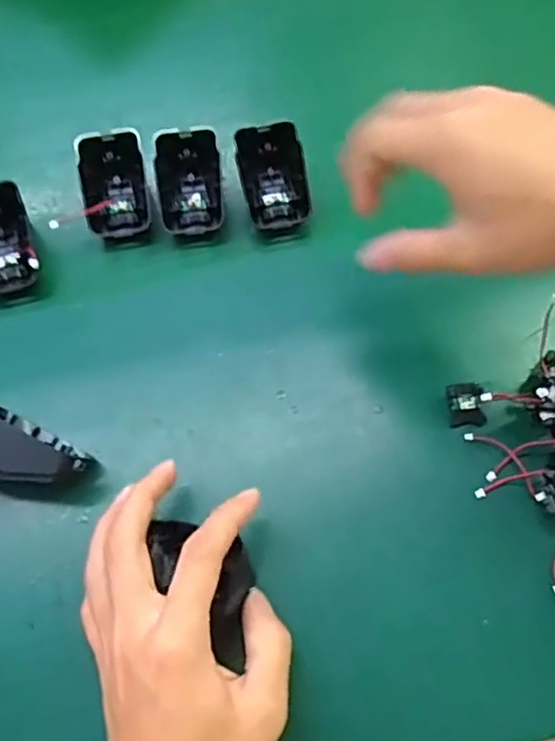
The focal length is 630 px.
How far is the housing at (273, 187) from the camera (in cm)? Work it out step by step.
Edge pixels: (264, 125), (285, 237)
Real size ≈ 7.7 cm
Size in the image = sqrt((285 - 264)^2 + (237 - 125)^2) = 114 px
Distance from the camera = focal length * real size / size in the image = 630 * 7.7 / 114 = 42.6 cm
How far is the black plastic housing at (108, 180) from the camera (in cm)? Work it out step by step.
Edge pixels: (104, 133), (123, 243)
Real size ≈ 7.5 cm
Size in the image = sqrt((123 - 104)^2 + (243 - 133)^2) = 112 px
Distance from the camera = focal length * real size / size in the image = 630 * 7.5 / 112 = 42.2 cm
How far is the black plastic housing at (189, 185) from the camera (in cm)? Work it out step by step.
Edge pixels: (184, 129), (195, 242)
Real size ≈ 7.6 cm
Size in the image = sqrt((195 - 184)^2 + (242 - 129)^2) = 114 px
Distance from the camera = focal length * real size / size in the image = 630 * 7.6 / 114 = 42.0 cm
